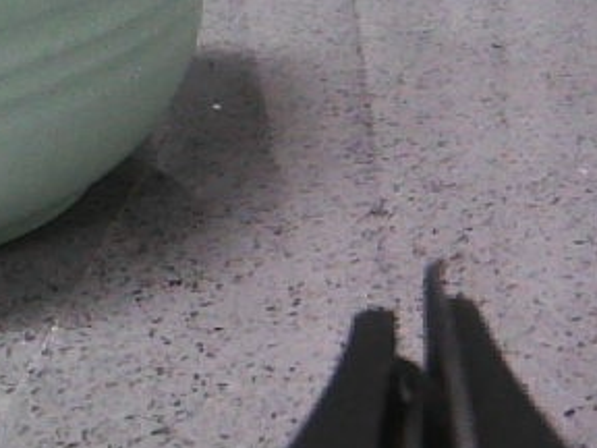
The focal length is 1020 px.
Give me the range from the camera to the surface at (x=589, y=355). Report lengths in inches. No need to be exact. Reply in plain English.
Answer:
The camera is 10 in from the surface at (x=589, y=355).
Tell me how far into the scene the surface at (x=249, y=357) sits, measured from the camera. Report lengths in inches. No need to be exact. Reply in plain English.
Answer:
Around 10 in.
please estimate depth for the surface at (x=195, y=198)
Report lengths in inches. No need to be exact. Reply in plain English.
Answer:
It's about 13 in away.
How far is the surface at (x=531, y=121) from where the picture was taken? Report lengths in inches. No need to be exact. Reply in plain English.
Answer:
Close to 14 in.
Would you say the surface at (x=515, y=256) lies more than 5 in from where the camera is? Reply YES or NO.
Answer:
YES
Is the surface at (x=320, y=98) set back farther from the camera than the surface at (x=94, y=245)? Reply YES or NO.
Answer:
YES
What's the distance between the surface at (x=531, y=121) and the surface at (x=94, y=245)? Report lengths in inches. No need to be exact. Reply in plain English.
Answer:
Somewhere around 6 in.
